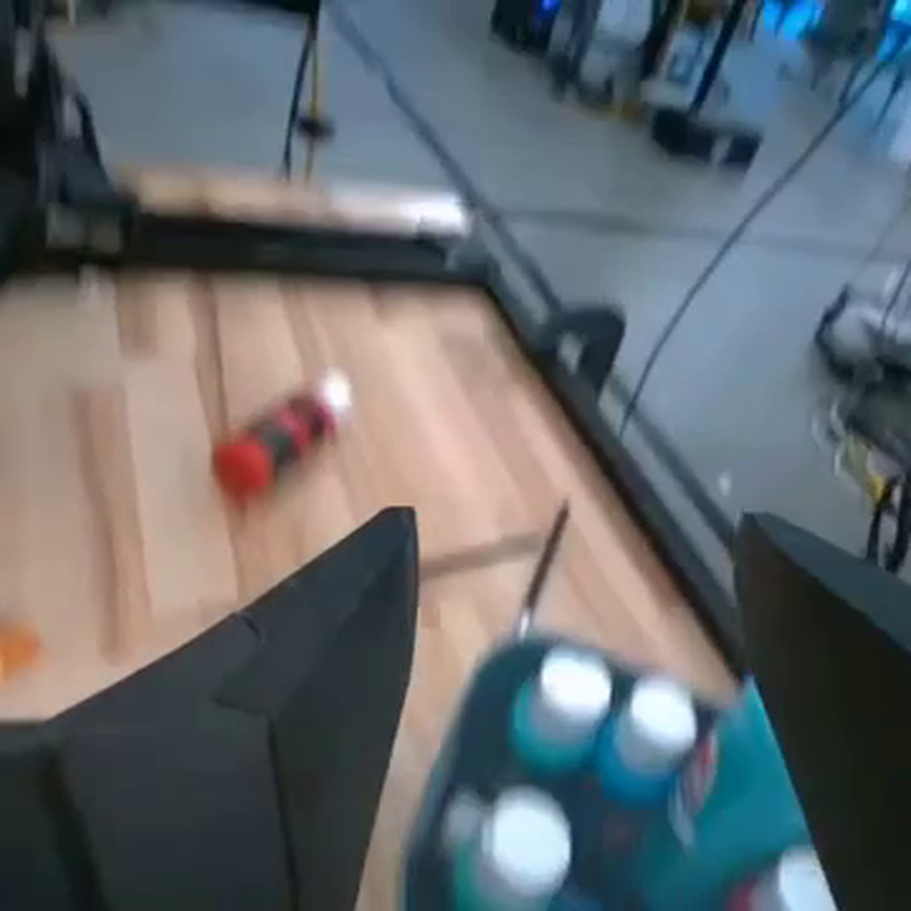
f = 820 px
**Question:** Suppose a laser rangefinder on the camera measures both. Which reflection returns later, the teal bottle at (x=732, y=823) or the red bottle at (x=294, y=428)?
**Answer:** The red bottle.

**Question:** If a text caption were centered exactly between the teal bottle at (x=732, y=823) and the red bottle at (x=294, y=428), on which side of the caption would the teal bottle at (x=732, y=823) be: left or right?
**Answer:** Right.

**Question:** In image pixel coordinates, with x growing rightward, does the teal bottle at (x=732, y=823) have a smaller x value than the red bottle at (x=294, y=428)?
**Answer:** No.

